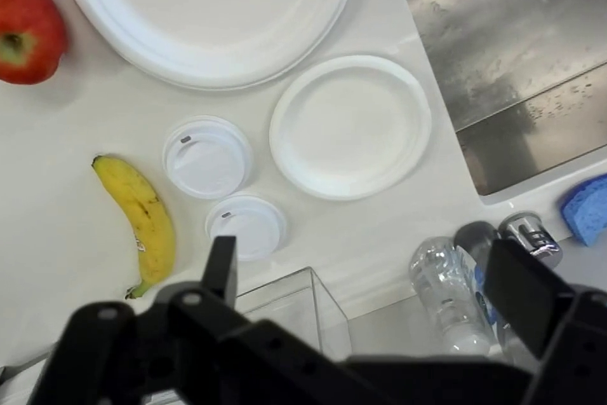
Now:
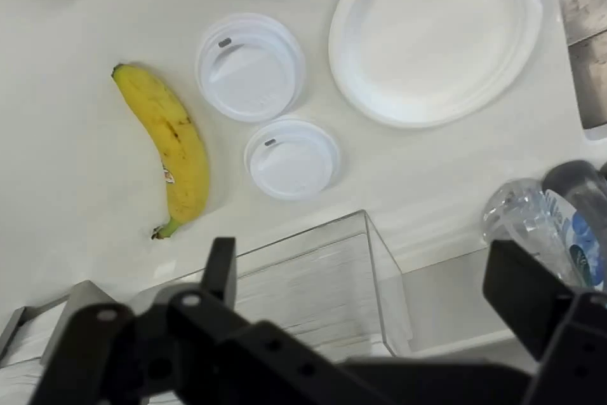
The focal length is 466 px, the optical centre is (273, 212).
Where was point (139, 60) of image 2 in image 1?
[115, 152]
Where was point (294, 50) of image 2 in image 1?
[242, 143]
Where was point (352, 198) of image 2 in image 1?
[298, 257]
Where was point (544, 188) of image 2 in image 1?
[455, 244]
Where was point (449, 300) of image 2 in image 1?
[387, 342]
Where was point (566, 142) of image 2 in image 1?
[467, 206]
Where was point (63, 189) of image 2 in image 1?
[46, 258]
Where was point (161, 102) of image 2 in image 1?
[134, 185]
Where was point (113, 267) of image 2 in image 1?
hidden
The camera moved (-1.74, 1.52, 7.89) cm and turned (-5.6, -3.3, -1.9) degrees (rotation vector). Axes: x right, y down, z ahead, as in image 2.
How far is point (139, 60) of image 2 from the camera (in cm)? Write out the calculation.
In image 1: (115, 152)
Lens distortion: small
With the camera's turn undone = (115, 152) rotated by (5.6, 3.3, 1.9) degrees = (145, 102)
Shift in y = 102 - 60 = 42 px
Pixels from centre = 102 - 212 = -110 px
Depth = (focal length * move down - pixels from centre * move ahead) / shift = (466 * 1.52 - (-110) * 7.89) / 42 = (708.32 - (-867.9)) / 42 = 1576.22 / 42 = 37.5 cm
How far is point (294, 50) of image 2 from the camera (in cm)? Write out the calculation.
In image 1: (242, 143)
Lens distortion: small
With the camera's turn undone = (242, 143) rotated by (5.6, 3.3, 1.9) degrees = (272, 95)
Shift in y = 95 - 50 = 45 px
Pixels from centre = 95 - 212 = -117 px
Depth = (focal length * move down - pixels from centre * move ahead) / shift = (466 * 1.52 - (-117) * 7.89) / 45 = (708.32 - (-923.13)) / 45 = 1631.45 / 45 = 36.3 cm
